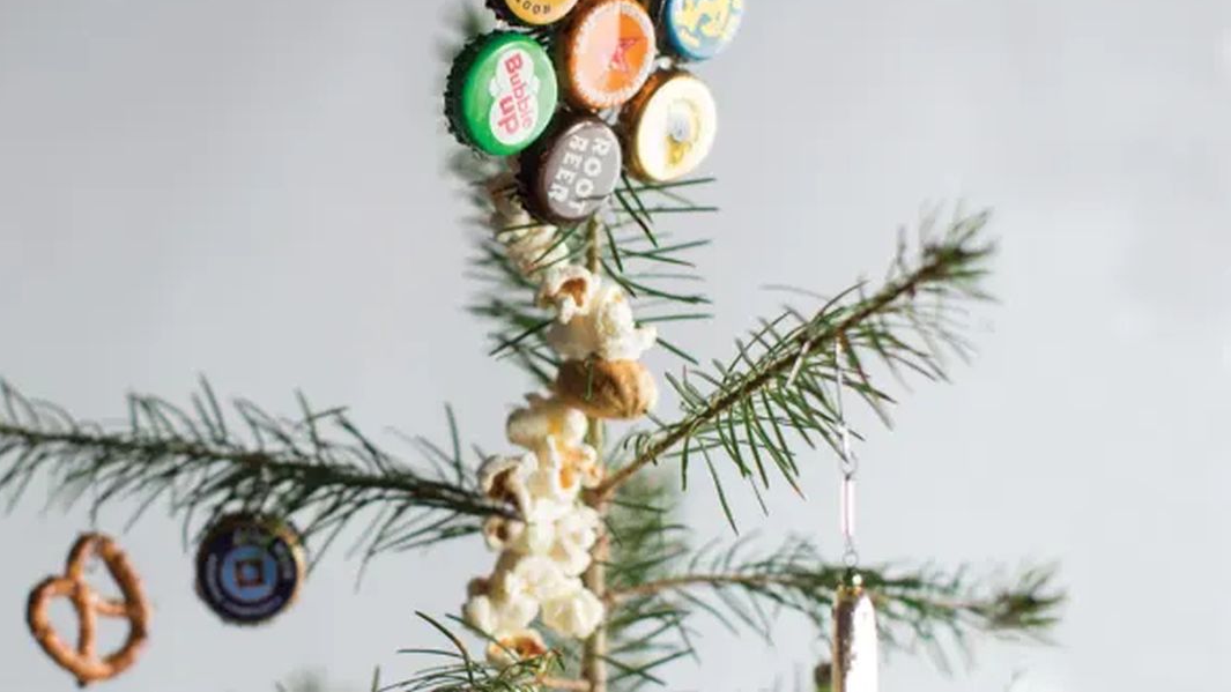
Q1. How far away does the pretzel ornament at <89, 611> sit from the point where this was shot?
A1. 924mm.

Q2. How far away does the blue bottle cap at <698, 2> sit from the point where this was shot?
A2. 776mm.

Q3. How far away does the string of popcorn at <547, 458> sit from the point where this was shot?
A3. 765mm.

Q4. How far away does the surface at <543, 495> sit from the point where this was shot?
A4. 762mm.

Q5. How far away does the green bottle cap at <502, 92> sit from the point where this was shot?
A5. 749mm.

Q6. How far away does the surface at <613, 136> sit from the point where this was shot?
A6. 765mm.

